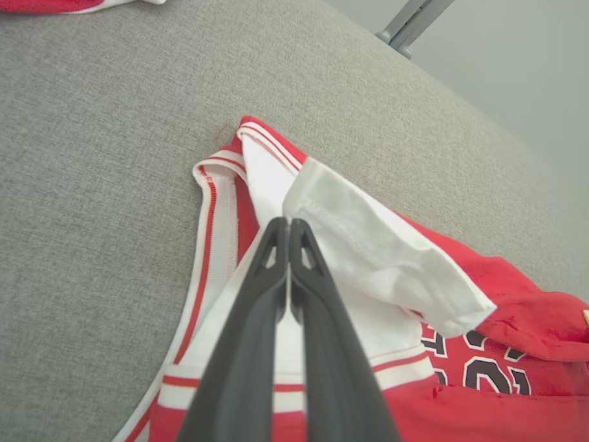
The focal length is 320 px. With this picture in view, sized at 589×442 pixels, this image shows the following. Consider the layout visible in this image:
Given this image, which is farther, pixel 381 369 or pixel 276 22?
pixel 276 22

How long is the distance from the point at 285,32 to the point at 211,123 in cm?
14.0

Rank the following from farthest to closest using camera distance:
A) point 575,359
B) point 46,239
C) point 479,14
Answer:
point 479,14, point 575,359, point 46,239

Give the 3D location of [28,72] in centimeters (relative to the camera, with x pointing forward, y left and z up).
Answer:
(15.3, 14.1, 7.9)

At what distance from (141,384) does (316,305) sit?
115 mm

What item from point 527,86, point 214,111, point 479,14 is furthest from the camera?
point 527,86

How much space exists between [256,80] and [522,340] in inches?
11.60

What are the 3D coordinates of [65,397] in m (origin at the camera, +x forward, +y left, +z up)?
(0.127, 0.097, -0.075)

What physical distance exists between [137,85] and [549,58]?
0.932m

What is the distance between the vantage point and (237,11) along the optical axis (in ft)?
0.836

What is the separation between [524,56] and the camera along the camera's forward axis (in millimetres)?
734

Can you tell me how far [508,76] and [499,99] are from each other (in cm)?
7.1

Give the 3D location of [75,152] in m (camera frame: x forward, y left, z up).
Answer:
(0.152, 0.111, 0.035)

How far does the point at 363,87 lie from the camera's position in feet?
0.996

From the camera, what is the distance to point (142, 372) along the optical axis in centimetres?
14.2

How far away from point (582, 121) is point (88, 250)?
3.800 ft

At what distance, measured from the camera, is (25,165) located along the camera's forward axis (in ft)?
0.458

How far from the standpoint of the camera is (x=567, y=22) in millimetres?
660

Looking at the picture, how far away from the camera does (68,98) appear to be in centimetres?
15.9

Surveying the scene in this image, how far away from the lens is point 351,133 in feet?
0.867

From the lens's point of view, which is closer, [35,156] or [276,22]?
[35,156]

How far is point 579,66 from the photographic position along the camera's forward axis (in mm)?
731

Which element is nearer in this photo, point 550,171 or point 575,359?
point 575,359
